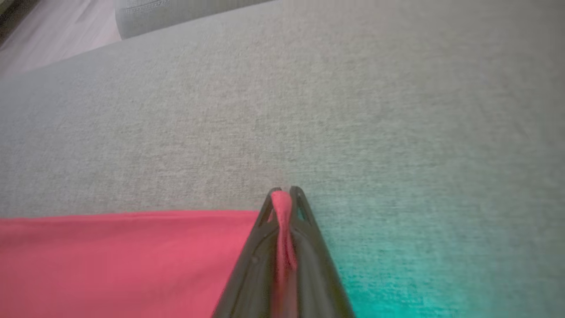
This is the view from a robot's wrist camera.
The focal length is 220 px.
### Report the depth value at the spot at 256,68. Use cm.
About 15.0 centimetres

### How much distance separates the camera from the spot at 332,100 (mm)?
About 126 millimetres

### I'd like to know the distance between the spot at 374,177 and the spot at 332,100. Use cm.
About 5.2 centimetres

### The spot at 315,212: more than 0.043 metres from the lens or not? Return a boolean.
True

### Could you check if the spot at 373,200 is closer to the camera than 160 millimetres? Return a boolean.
True

